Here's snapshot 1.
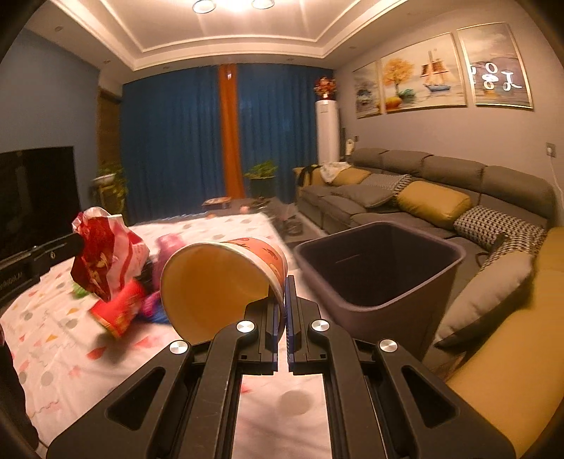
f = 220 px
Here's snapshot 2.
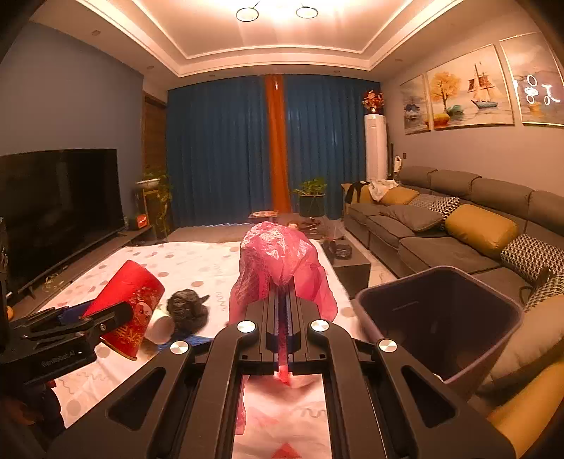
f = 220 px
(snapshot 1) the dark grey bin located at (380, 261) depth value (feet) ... 1.5
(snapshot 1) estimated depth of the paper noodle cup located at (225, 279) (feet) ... 0.5
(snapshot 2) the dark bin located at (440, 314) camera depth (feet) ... 1.1
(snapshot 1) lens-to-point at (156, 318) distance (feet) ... 0.9
